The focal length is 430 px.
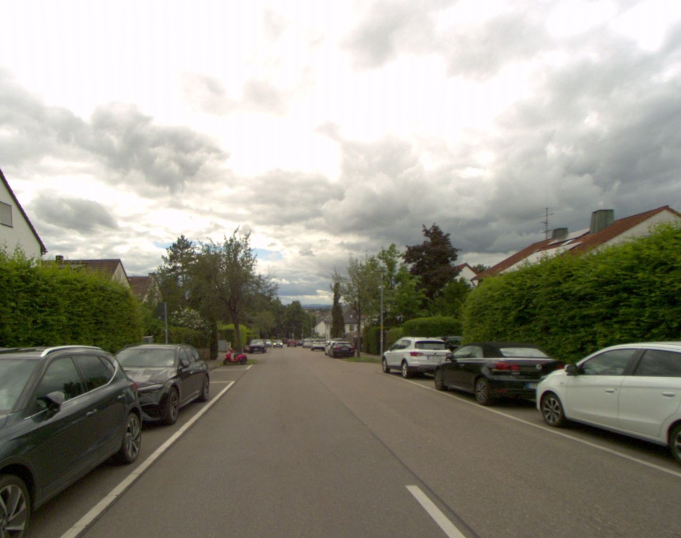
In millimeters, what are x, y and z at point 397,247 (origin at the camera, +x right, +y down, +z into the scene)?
(5107, -1844, 43797)

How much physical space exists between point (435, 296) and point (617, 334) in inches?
1493

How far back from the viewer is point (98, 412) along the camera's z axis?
13.6 ft

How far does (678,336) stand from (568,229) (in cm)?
3244

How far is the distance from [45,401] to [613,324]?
41.4ft

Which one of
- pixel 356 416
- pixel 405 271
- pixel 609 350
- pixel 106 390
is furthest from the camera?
pixel 405 271

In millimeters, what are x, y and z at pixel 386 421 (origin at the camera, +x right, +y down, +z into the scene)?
(879, 3049, 8394)

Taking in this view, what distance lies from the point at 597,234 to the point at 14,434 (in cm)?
3634

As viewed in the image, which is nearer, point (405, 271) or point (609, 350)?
point (609, 350)

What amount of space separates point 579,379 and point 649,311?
15.4ft

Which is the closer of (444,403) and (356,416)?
(356,416)

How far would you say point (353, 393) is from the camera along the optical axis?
12.6m

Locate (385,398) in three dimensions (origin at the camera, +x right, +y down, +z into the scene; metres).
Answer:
(1.16, 3.55, 11.57)

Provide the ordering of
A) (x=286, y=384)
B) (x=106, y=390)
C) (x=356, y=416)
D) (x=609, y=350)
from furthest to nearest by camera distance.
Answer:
(x=286, y=384)
(x=609, y=350)
(x=356, y=416)
(x=106, y=390)

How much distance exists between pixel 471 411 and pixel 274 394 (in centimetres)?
541

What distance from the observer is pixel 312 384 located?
1477 cm

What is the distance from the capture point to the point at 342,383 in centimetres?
1505

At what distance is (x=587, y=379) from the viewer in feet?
22.7

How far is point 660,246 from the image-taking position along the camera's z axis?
1202 centimetres

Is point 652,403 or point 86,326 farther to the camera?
point 86,326

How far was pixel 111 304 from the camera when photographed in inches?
482

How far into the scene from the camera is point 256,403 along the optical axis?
34.2 feet

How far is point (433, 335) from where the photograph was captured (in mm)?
27624
